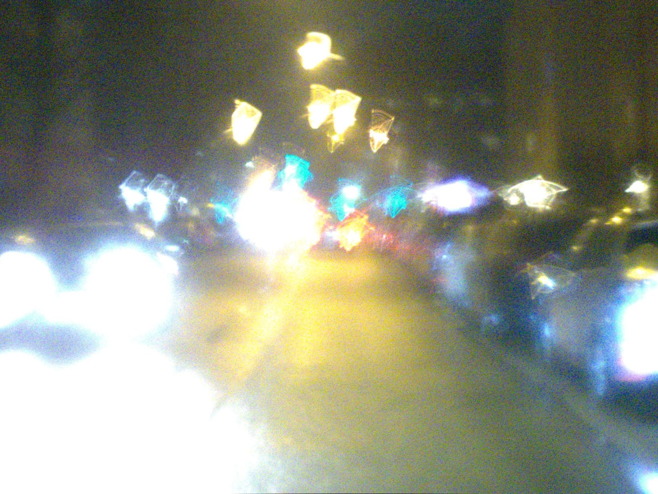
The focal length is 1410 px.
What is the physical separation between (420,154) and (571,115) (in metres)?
7.09

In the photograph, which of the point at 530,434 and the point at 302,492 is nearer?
the point at 302,492

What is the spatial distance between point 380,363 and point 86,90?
37.3 m

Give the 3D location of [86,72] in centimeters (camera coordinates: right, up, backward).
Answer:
(-870, 623, -5073)

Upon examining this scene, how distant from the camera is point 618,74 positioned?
63.9 meters

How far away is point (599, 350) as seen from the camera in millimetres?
10900

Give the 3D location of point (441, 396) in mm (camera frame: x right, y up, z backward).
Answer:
(1008, -1327, -12601)

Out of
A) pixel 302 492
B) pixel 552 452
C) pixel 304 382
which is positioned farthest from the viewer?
pixel 304 382

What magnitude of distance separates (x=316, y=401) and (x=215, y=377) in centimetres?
213

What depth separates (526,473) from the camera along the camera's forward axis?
861 cm

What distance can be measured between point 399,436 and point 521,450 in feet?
3.37

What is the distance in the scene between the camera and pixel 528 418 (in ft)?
35.9

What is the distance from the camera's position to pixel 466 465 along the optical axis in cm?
895

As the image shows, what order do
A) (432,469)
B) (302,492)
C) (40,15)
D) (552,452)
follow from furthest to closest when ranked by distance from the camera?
(40,15) > (552,452) > (432,469) > (302,492)

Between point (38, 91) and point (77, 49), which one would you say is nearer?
point (38, 91)

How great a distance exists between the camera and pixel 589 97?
64.0 meters

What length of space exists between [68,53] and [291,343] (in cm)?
3522

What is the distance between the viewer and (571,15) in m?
64.0

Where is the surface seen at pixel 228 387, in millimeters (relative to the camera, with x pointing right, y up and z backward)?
(-923, -1284, -12960)

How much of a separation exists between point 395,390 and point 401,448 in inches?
133

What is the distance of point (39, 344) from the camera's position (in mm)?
17201

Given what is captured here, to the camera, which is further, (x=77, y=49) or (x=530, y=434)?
(x=77, y=49)

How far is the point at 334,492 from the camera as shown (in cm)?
796
